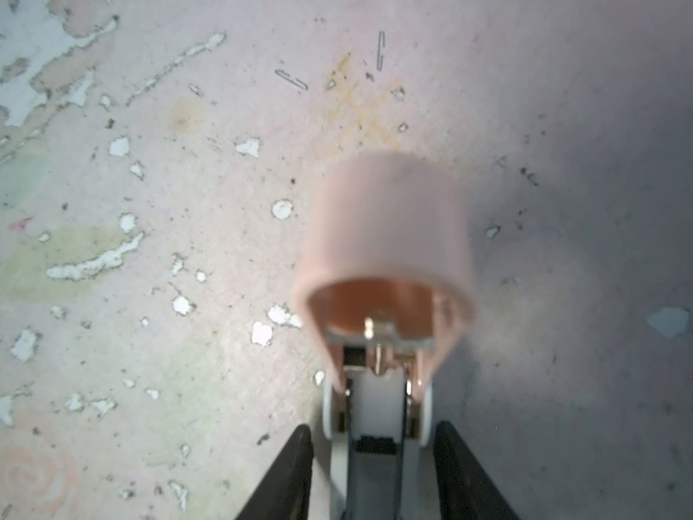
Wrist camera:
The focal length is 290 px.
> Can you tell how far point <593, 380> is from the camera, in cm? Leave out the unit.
8.6
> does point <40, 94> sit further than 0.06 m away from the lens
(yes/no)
yes
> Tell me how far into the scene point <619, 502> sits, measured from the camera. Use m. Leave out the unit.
0.084
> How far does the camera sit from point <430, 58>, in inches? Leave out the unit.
3.8
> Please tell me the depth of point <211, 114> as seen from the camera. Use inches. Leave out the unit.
4.3
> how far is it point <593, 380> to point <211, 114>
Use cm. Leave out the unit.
15.2
